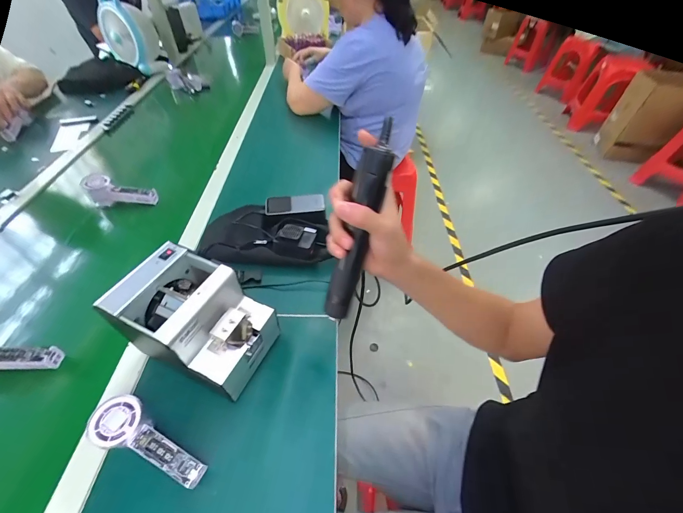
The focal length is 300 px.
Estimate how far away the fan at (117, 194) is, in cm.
70.8
